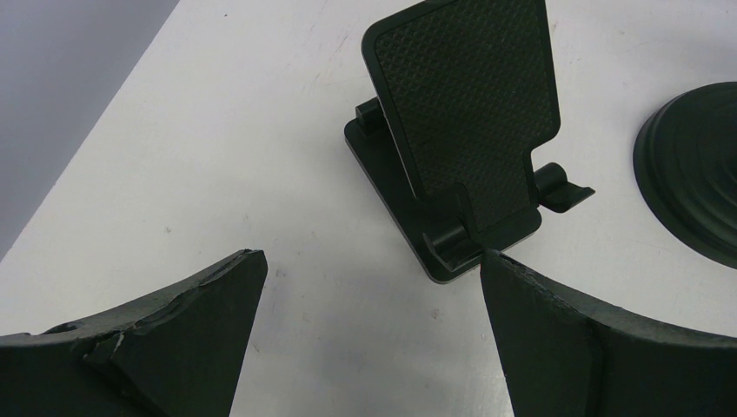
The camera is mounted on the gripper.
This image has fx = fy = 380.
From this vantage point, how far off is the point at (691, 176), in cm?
20.6 centimeters
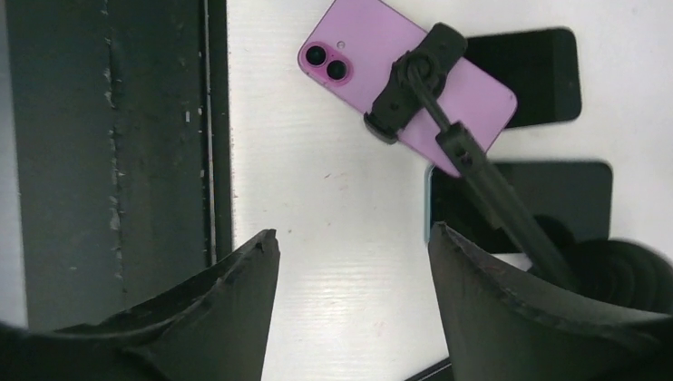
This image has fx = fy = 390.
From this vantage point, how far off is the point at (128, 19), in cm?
27.8 centimeters
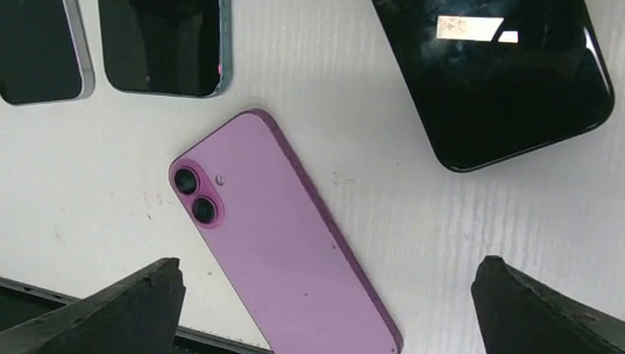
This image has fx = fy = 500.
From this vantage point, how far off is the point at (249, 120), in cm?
24.7 centimeters
